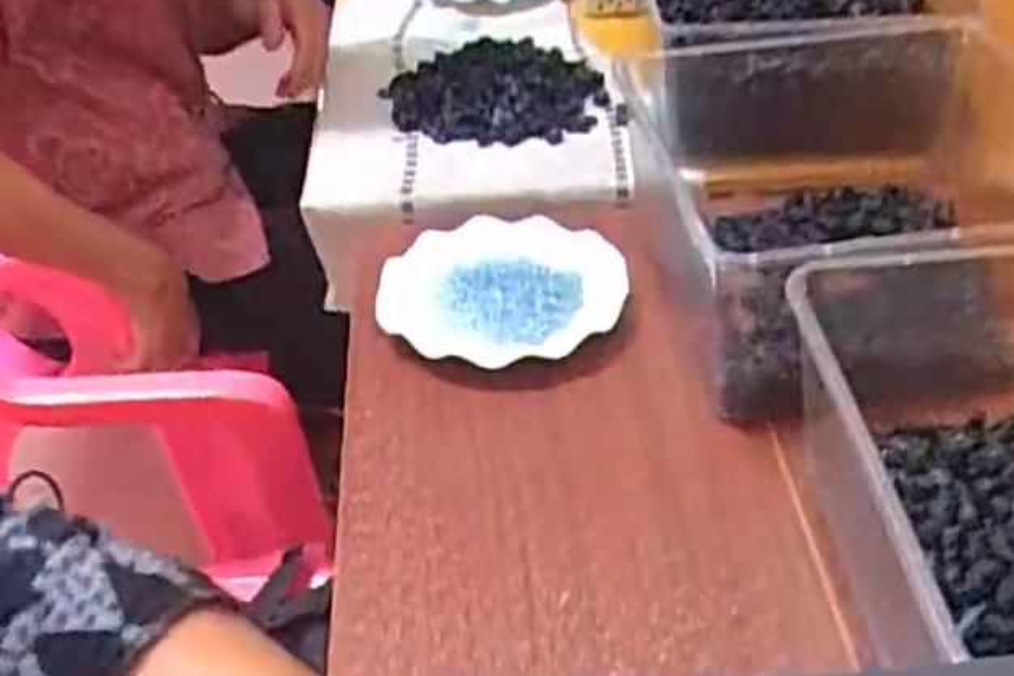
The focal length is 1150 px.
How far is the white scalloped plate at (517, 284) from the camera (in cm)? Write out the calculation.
Opposite edges: (376, 292), (629, 292)
True size ~ 19.1 cm
Size in pixels = 629 - 376 = 253 px
Distance from the camera = focal length * true size / size in pixels = 1150 * 19.1 / 253 = 86.8 cm
